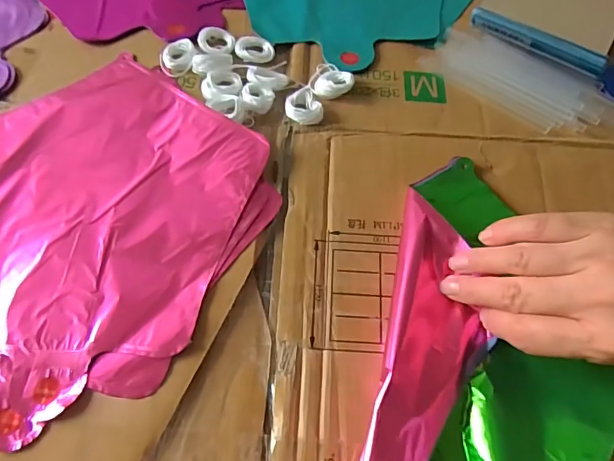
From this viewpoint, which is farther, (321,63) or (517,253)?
(321,63)

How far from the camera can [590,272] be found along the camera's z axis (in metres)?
0.218

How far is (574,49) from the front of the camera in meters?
0.366

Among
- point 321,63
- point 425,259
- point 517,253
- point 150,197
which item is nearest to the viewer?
point 517,253

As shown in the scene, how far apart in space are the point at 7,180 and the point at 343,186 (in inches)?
9.65

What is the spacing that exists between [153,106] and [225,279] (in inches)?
6.09

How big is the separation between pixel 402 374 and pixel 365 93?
0.224 meters

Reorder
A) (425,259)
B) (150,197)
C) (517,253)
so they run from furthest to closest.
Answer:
(150,197), (425,259), (517,253)

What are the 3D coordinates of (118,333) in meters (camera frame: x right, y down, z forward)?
(-0.117, 0.064, 0.281)

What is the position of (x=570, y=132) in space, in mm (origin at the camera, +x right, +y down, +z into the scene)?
(204, -76, 348)

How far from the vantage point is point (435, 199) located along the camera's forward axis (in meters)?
0.325

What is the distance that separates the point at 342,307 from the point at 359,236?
0.052 meters

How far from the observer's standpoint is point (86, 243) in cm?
30.6

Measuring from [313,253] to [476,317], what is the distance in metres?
0.112

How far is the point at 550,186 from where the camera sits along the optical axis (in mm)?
334

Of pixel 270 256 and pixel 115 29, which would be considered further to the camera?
pixel 115 29

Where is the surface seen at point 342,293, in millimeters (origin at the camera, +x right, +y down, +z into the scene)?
(23, 42, 298)

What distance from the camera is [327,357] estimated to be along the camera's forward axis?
0.283 metres

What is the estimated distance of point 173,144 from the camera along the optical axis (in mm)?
340

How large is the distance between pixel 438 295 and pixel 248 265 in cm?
12.6

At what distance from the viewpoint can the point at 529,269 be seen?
23.8cm

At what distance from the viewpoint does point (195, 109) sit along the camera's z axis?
34.5 cm

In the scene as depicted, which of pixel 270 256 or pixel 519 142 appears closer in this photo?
pixel 270 256
